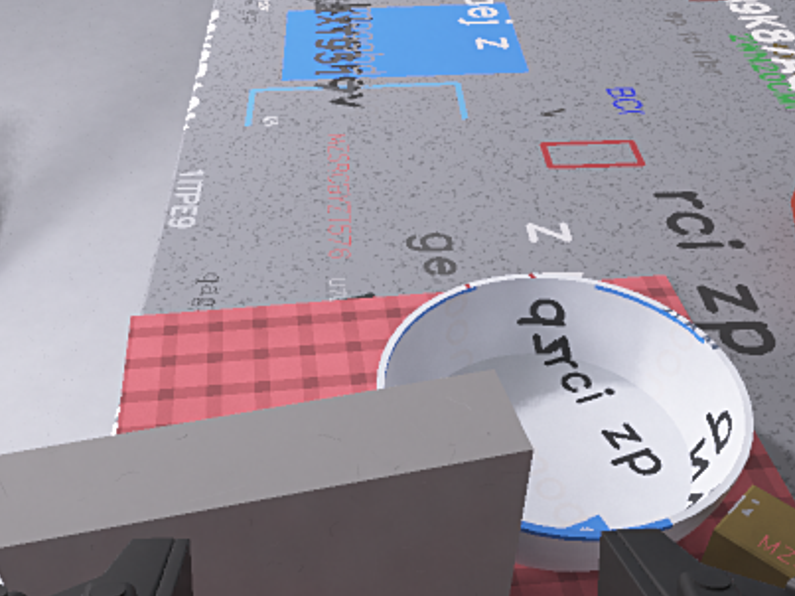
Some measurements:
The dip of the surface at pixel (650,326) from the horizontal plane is 80 deg.
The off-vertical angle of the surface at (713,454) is 23 deg.
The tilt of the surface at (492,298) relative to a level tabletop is 82 deg.
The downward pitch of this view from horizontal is 40 deg.
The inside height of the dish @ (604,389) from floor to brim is 1.2 inches.
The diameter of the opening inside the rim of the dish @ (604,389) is 4.5 inches.
